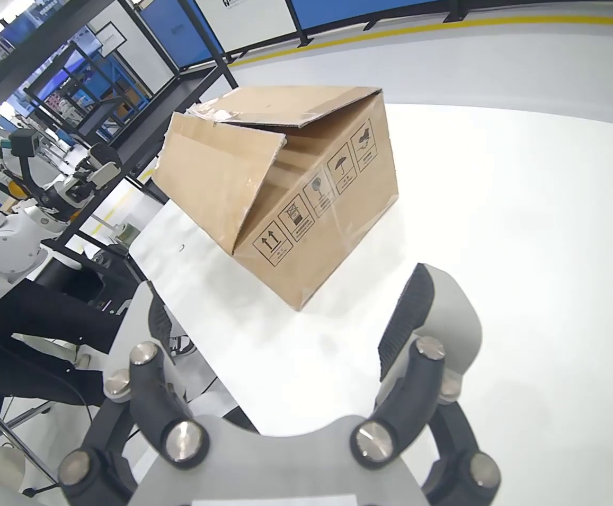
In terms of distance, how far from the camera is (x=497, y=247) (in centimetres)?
30.4

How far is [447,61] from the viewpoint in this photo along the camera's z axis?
158.5 centimetres

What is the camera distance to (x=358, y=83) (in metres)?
1.84

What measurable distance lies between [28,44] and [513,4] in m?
2.60

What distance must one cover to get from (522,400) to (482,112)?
0.41 meters

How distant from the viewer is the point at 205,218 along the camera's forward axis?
11.26 inches

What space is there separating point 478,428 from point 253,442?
27.4 centimetres

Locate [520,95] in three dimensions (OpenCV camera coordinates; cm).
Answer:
(105.7, -77.1, 123.2)

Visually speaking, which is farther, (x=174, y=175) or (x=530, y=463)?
(x=174, y=175)

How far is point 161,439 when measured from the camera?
55 mm

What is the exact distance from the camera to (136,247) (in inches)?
25.77

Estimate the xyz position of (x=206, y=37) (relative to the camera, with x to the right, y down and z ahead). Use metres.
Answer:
(-0.313, -0.674, 0.758)

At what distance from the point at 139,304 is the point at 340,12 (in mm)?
3117

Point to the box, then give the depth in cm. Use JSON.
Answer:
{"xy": [278, 178], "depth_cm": 28.0}

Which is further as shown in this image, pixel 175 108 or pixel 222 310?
pixel 175 108

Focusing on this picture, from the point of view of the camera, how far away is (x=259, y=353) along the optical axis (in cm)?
36.2

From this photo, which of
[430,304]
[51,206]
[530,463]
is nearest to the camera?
[430,304]

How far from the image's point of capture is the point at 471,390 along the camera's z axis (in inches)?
9.82
